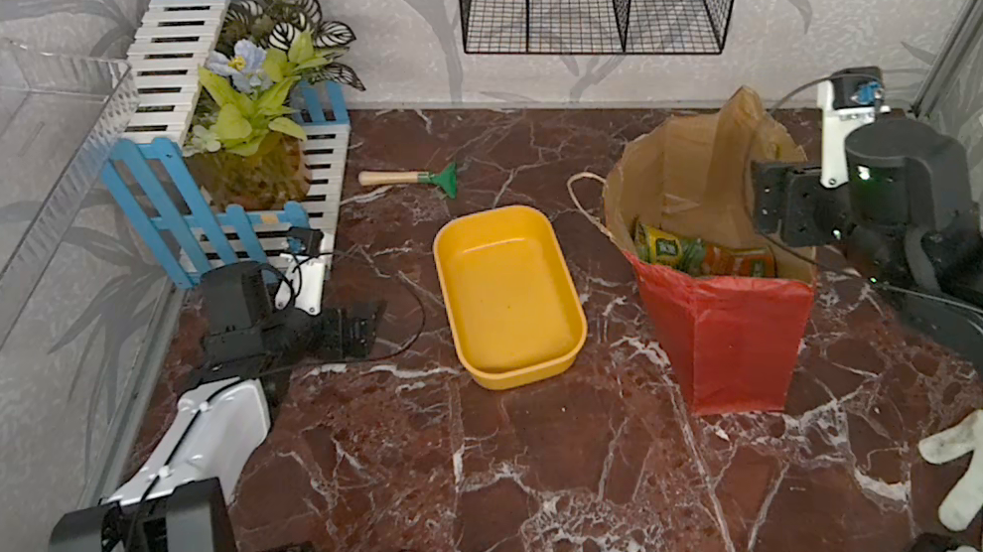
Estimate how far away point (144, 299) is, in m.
1.03
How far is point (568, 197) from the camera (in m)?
0.88
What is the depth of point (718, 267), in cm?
98.7
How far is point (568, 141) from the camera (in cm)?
119.9
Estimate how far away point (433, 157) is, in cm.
117.5
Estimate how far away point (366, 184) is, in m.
1.12
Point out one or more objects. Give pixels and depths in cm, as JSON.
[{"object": "potted artificial plant", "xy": [253, 148], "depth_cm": 92.3}, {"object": "small green rake", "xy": [449, 180], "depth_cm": 116.1}]
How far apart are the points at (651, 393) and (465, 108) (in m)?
0.58
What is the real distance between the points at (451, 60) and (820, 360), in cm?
72.0
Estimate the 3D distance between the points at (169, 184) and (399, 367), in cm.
35.6
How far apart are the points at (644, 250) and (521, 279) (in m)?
0.18
